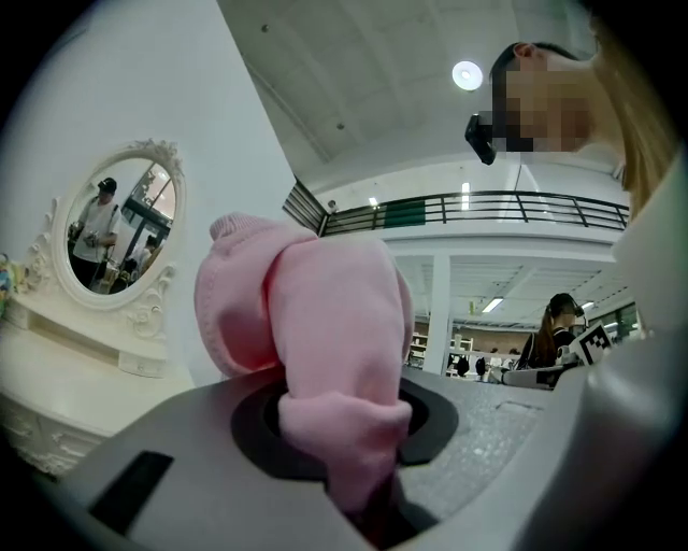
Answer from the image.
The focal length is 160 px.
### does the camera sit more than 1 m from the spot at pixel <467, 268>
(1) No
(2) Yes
2

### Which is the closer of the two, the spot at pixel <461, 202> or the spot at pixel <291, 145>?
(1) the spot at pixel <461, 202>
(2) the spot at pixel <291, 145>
1

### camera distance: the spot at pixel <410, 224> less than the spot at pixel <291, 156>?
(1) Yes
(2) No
1

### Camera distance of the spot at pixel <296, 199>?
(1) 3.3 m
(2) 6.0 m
1

